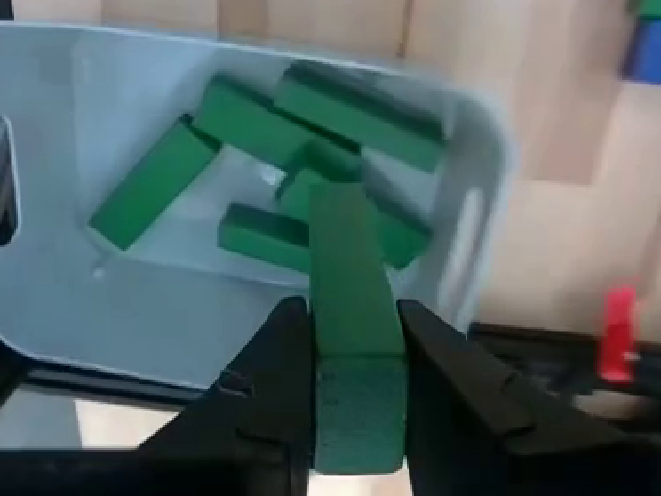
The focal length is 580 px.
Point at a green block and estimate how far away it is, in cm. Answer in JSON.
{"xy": [347, 299], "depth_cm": 10.0}
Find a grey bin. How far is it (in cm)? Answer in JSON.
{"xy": [54, 299], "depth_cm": 26.9}
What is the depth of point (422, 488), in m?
0.08
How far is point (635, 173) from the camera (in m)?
0.26
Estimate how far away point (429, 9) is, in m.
0.24
